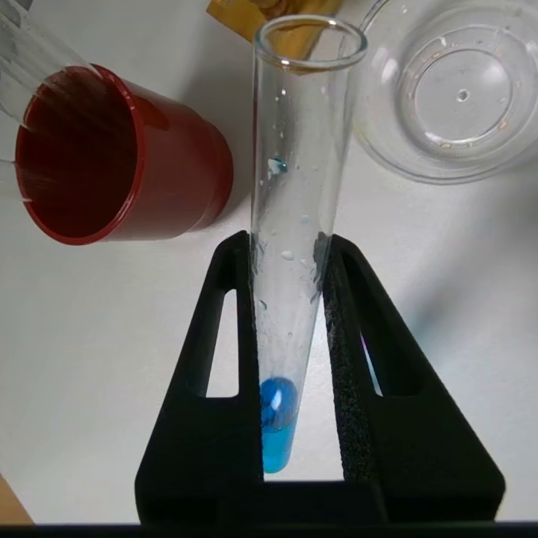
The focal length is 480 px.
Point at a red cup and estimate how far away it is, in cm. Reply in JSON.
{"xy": [170, 181], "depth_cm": 22.7}
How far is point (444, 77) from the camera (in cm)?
22.7
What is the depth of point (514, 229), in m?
0.219
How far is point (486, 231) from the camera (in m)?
0.224
